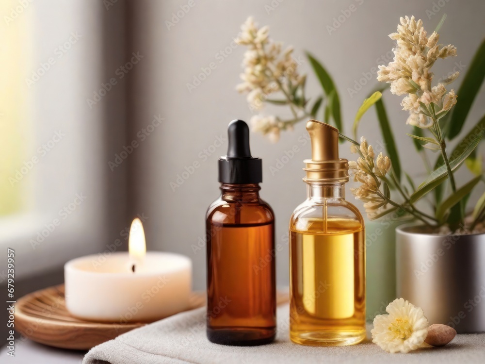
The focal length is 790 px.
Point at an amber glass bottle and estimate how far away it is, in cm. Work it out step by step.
Location: (241, 250)
Edge pixels: (239, 120), (241, 343)
Apparent size = sqrt((241 - 239)^2 + (343 - 120)^2) = 223 px
Physical size: about 11.1 cm
Distance = focal length * physical size / apparent size = 790 * 11.1 / 223 = 39.3 cm
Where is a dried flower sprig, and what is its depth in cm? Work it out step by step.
Location: (267, 76)
Edge pixels: (250, 16), (277, 140)
Apparent size = sqrt((277 - 250)^2 + (140 - 16)^2) = 127 px
Physical size: about 7.2 cm
Distance = focal length * physical size / apparent size = 790 * 7.2 / 127 = 44.8 cm
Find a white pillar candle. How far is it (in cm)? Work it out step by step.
Location: (128, 285)
Edge pixels: (66, 290), (191, 280)
Apparent size = sqrt((191 - 66)^2 + (290 - 280)^2) = 125 px
Physical size: about 6.8 cm
Distance = focal length * physical size / apparent size = 790 * 6.8 / 125 = 43.0 cm
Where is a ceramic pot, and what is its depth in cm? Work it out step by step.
Location: (380, 262)
Edge pixels: (371, 321), (386, 215)
Apparent size = sqrt((386 - 371)^2 + (321 - 215)^2) = 107 px
Physical size: about 5.7 cm
Distance = focal length * physical size / apparent size = 790 * 5.7 / 107 = 42.1 cm
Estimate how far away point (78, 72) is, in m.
0.577
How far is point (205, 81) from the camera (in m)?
0.570
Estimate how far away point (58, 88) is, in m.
0.566
